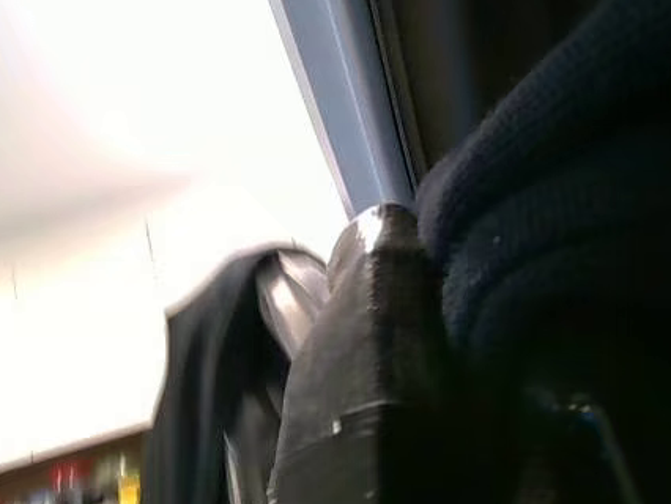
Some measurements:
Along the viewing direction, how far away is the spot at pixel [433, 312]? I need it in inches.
approx. 2.3 inches
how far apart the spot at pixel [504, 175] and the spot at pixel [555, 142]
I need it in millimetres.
approx. 6 millimetres
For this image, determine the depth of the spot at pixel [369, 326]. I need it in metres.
approx. 0.061 metres
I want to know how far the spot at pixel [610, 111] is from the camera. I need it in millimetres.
approx. 55 millimetres
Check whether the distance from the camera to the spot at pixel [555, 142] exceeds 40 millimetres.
yep
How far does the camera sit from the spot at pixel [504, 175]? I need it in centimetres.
approx. 6.0 centimetres
